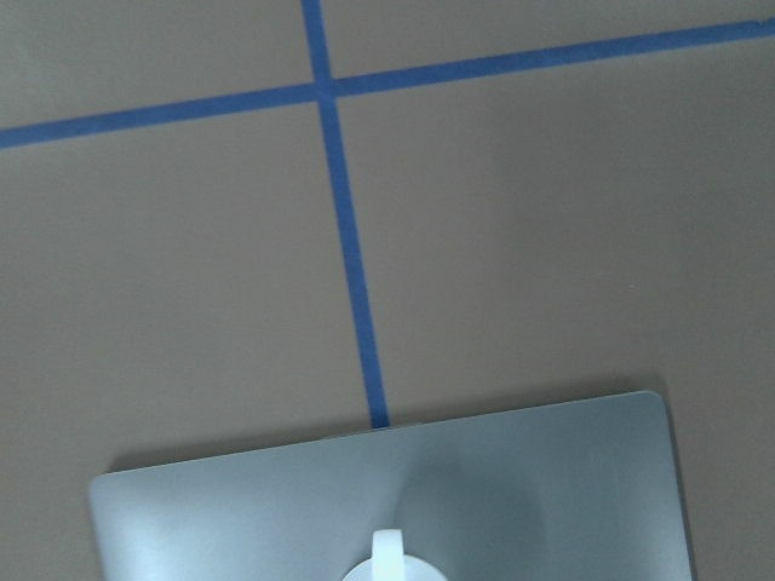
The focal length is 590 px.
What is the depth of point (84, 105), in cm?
33.8
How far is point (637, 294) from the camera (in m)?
0.333
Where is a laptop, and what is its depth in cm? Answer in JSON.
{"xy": [244, 522], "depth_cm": 33.3}
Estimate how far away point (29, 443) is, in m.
0.342
